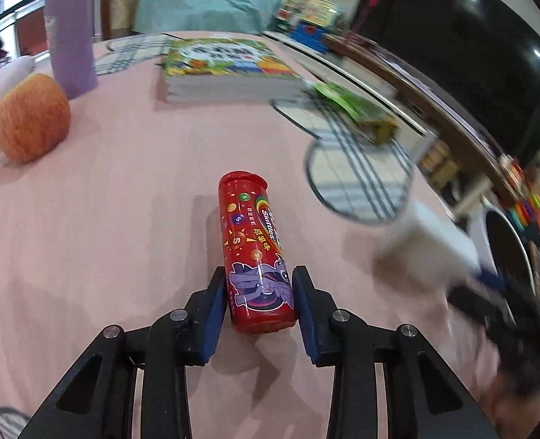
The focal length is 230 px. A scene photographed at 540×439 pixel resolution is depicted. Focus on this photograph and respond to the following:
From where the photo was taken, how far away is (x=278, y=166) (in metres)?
0.19

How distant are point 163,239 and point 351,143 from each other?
21.0cm

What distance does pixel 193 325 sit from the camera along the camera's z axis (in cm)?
7.3

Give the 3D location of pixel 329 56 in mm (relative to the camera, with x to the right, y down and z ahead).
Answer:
(345, -912, 1036)

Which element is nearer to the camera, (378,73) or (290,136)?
(290,136)

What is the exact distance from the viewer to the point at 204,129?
19.2cm

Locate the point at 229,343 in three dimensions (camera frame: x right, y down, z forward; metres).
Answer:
(-0.021, 0.066, 0.110)

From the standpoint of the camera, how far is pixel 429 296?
15.4cm

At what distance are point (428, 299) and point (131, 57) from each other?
50.0 cm

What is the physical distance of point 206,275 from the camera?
0.416ft

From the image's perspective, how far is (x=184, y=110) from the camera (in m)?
0.20

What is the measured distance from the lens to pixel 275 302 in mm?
90

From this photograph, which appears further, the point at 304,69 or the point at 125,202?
the point at 304,69

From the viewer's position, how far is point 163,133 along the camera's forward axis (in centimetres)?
17.9

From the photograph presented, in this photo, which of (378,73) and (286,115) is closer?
(286,115)

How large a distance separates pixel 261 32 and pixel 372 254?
1626mm

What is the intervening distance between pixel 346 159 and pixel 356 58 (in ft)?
3.44
